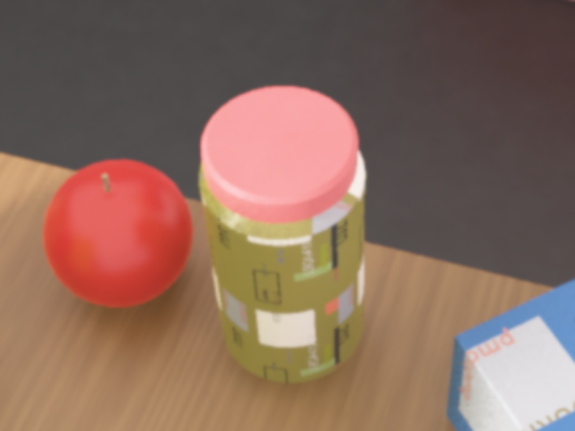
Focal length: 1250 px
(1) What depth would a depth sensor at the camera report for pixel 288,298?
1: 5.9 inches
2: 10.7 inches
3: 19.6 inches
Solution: 3
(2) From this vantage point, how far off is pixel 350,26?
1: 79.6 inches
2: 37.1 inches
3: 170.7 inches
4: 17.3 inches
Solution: 1
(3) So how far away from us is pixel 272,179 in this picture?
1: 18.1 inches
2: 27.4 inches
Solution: 1
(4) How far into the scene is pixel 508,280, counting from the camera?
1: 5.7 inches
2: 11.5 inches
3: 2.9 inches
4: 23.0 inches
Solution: 4
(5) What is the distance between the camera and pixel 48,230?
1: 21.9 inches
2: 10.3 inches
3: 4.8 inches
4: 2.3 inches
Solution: 1
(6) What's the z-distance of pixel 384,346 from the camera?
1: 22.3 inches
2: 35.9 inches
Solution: 1
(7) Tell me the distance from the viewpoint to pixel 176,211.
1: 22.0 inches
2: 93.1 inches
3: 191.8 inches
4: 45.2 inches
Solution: 1
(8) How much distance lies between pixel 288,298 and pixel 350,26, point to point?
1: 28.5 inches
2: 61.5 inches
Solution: 2
